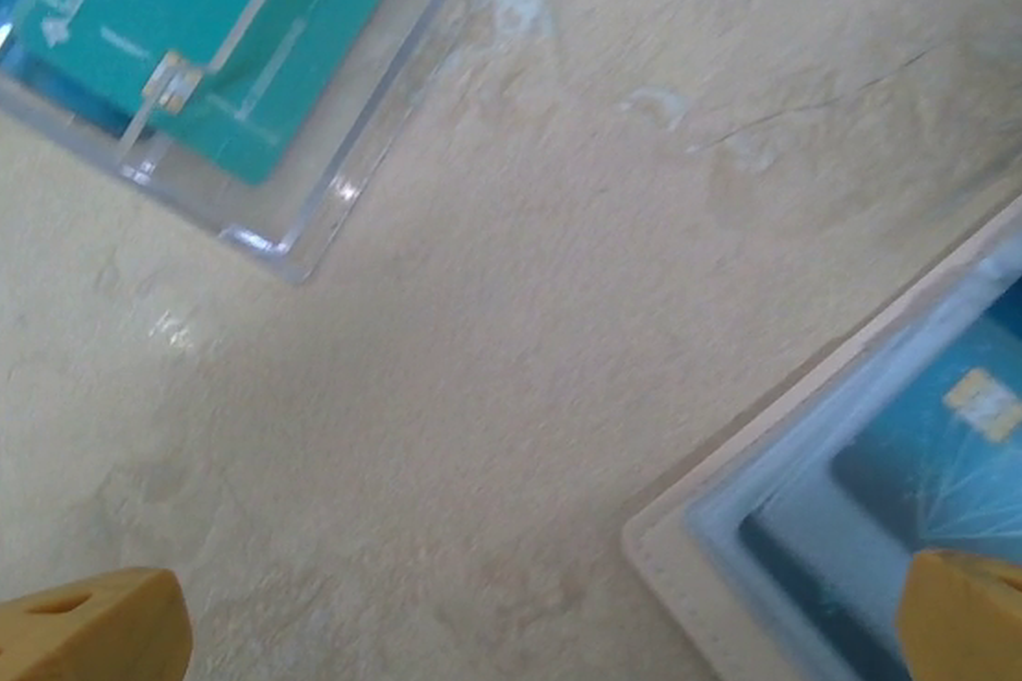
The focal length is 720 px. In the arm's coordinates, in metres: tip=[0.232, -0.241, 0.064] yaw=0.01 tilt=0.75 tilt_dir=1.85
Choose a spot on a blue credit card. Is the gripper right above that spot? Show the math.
Blue credit card: pixel (998, 425)
Where the gripper would land: (594, 566)
Offset right in the picture ≈ 0.072 m
Offset up in the picture ≈ 0.025 m
Picture right, in the arm's axes = (cos(yaw), sin(yaw)) = (cos(0.01), sin(0.01)) = (1.000, 0.010)
Picture up, in the arm's axes = (-sin(yaw), cos(yaw)) = (-0.010, 1.000)
Move = offset right × picture right + offset up × picture up = 0.072 × (1.000, 0.010) + 0.025 × (-0.010, 1.000) = (0.072, 0.026) m
New position = tip + move = (0.232, -0.241) + (0.072, 0.026) = (0.304, -0.215) m
Length of the move = √(0.072² + 0.026²) = 0.077 m
Lined up (within 0.02 m)? 0.077 ≥ 0.02, so no
